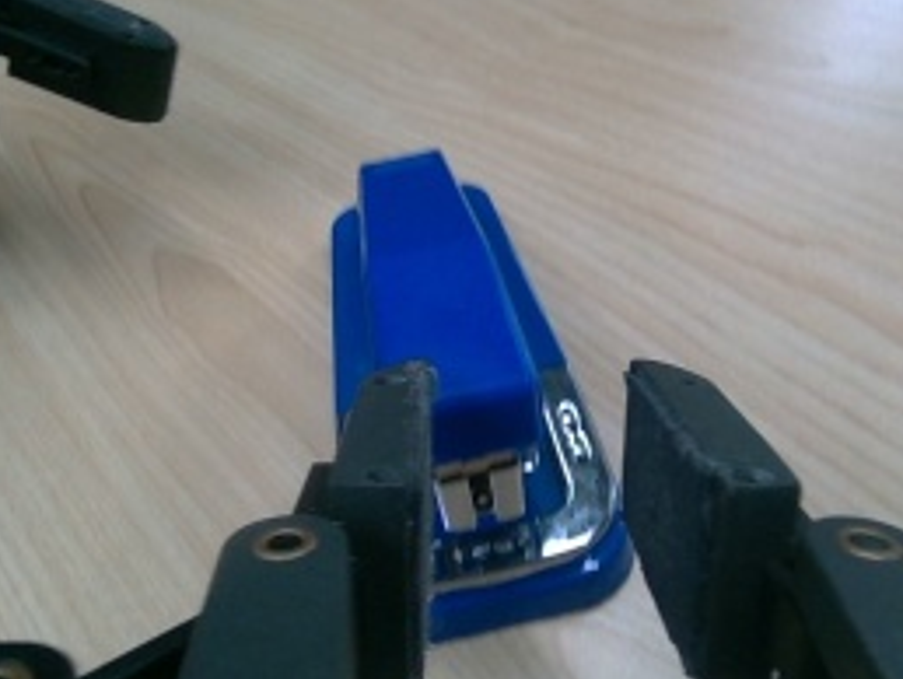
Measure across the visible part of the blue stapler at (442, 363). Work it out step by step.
Real size ~ 10.4 cm
Opposite edges: (361, 171), (547, 613)
Size in pixels = sqrt((547 - 361)**2 + (613 - 171)**2) = 480 px
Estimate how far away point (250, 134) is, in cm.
28.5
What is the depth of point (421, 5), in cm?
34.3
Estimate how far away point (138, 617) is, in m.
0.161
